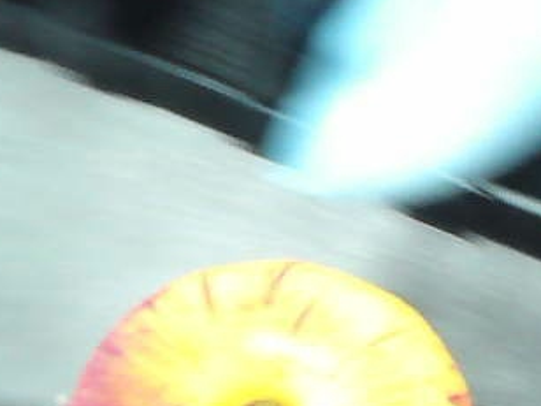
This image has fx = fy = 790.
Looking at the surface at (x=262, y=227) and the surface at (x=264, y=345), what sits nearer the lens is the surface at (x=264, y=345).
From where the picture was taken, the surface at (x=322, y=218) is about 244 mm away.
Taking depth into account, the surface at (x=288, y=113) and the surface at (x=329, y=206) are 32 mm apart.
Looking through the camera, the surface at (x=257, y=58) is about 261 mm away.
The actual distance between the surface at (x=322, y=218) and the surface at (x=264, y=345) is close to 132 mm.
